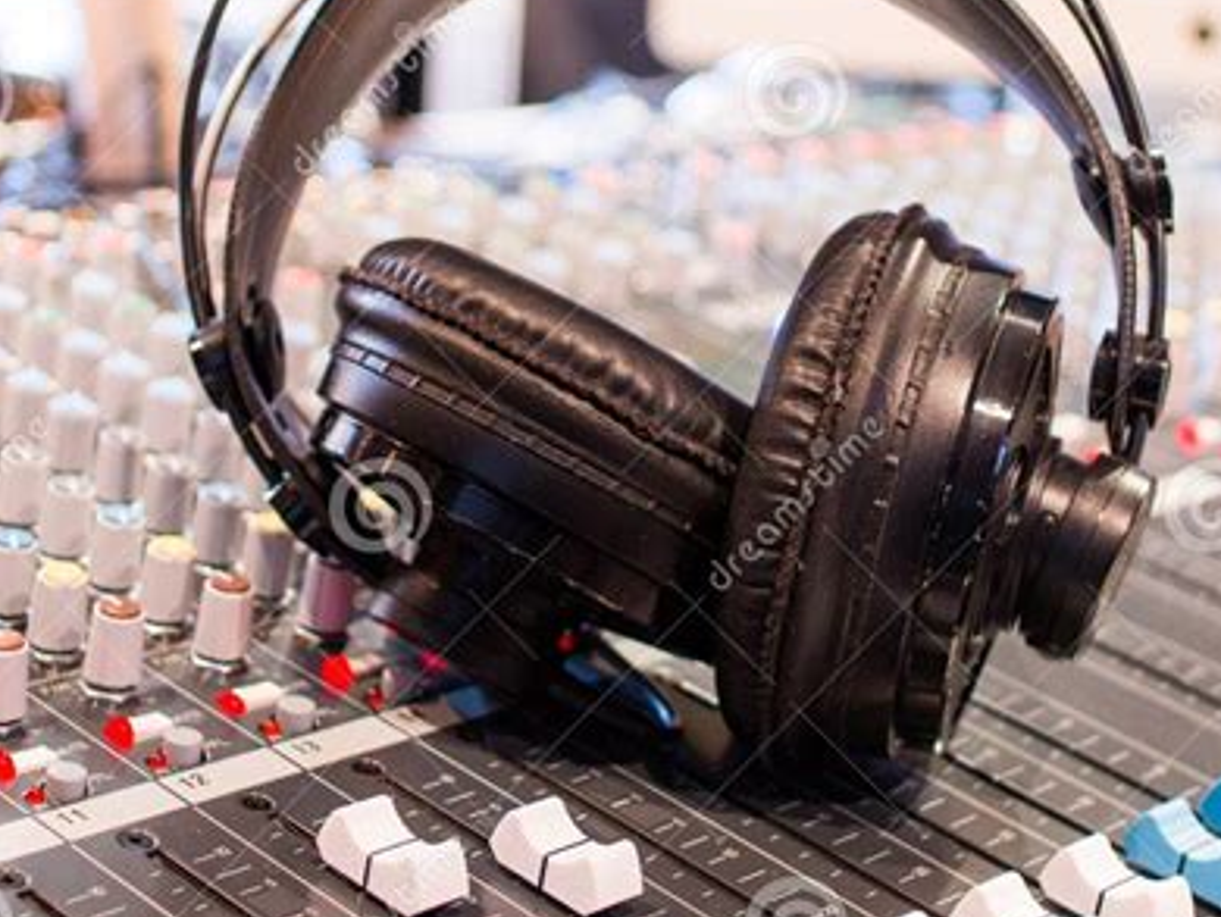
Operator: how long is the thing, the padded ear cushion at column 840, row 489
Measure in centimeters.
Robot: 9.2 centimeters
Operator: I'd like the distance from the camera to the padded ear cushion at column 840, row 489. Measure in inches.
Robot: 23.9 inches
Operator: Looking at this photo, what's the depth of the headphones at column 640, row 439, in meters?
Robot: 0.628 meters
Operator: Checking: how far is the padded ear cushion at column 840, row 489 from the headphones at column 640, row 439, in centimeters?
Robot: 3.9 centimeters
